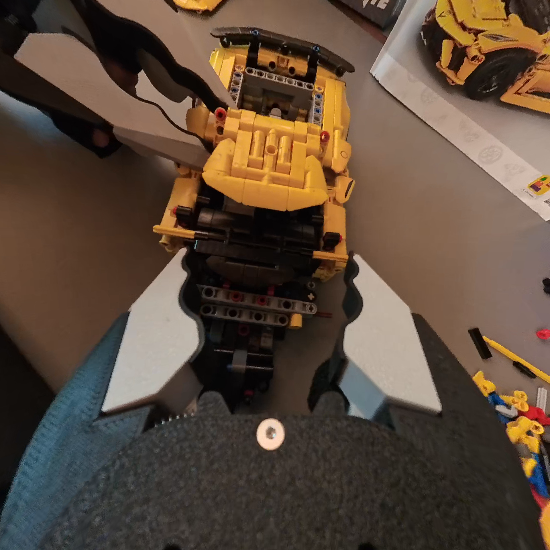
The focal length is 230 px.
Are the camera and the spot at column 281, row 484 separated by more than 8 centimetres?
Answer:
no
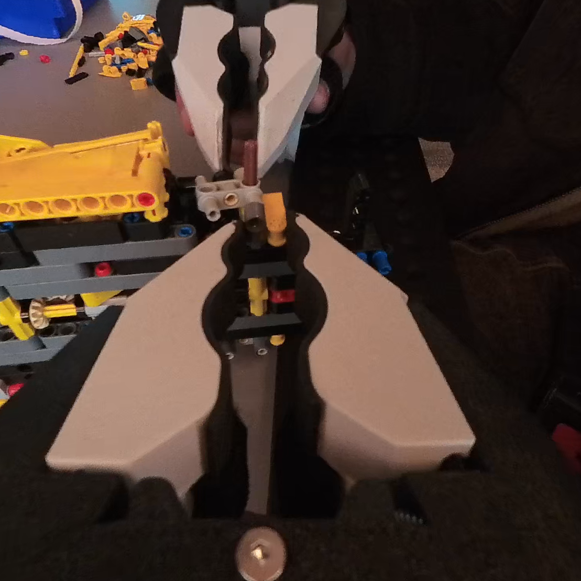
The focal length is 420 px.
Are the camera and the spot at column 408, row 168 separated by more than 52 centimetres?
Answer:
no
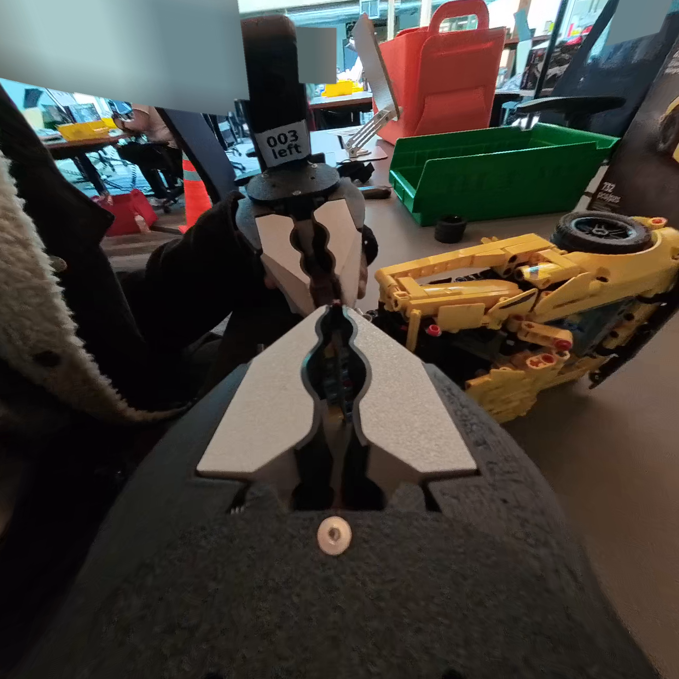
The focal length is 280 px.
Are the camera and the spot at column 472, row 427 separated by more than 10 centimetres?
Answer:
no
